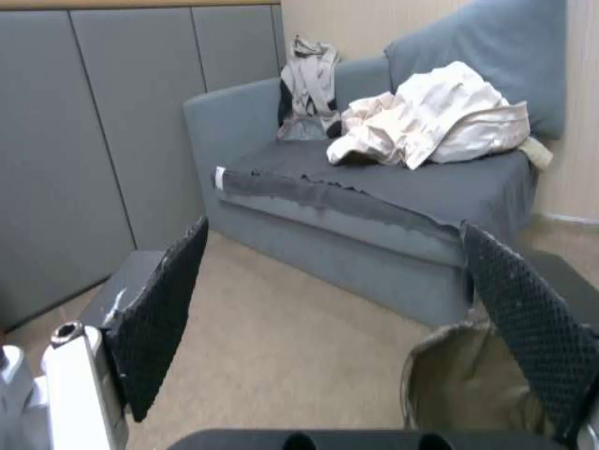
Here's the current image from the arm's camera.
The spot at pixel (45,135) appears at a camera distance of 1.3 m.
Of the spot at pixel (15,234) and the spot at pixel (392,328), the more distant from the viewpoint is the spot at pixel (15,234).
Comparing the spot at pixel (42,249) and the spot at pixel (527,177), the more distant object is the spot at pixel (42,249).
